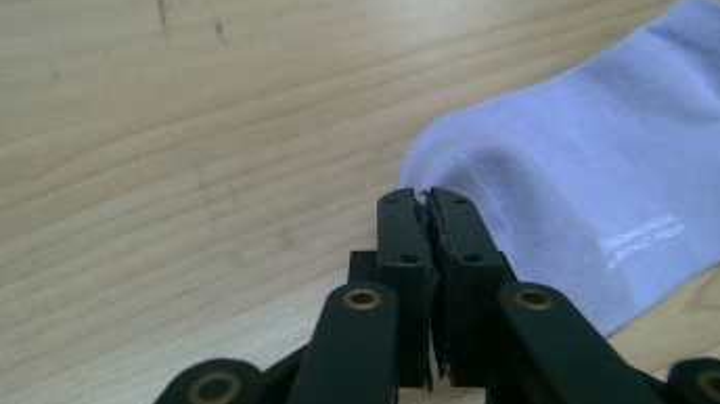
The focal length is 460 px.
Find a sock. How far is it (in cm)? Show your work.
Location: (654, 147)
Edges: (586, 60), (692, 274)
Size in the image = √((692 − 586)² + (274 − 60)²) = 239 px
Physical size ≈ 8.7 cm
Distance = focal length × physical size / size in the image = 460 × 8.7 / 239 = 16.7 cm
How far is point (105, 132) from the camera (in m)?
0.16
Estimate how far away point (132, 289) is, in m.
0.14
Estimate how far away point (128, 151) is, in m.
0.16
